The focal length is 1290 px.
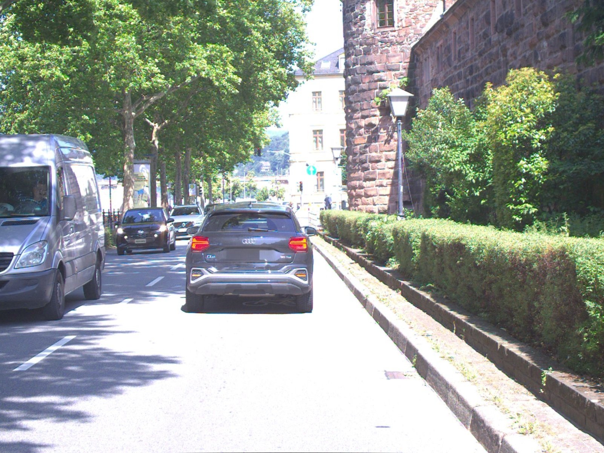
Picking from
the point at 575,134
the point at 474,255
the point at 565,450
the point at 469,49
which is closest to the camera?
the point at 565,450

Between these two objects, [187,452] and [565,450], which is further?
[187,452]

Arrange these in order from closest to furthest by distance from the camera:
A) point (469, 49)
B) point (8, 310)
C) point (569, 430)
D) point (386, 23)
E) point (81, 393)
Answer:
1. point (569, 430)
2. point (81, 393)
3. point (8, 310)
4. point (469, 49)
5. point (386, 23)

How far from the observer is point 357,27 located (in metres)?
65.5

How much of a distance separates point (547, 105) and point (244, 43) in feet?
118

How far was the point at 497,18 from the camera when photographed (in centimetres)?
4392

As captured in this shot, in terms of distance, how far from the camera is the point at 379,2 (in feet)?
208

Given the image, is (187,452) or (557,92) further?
(557,92)

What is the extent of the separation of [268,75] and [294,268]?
162 ft

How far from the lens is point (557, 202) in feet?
98.8

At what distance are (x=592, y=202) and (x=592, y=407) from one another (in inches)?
887

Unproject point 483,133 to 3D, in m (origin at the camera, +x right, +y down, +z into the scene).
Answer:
(5.16, -2.65, 36.96)

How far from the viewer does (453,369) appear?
1071cm

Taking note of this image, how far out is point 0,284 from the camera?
16.8 m

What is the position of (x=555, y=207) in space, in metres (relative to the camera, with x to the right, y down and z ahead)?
(6.00, -0.45, 30.72)

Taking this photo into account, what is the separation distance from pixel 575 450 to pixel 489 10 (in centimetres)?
4029

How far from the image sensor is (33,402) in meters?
9.92

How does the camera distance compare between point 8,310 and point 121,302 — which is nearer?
point 8,310

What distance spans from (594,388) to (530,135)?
2178 cm

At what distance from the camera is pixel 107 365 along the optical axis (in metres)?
12.1

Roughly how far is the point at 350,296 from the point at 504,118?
34.6 feet

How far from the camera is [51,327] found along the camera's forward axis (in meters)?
16.1

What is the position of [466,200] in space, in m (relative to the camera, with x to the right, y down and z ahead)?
(5.16, -0.81, 40.67)
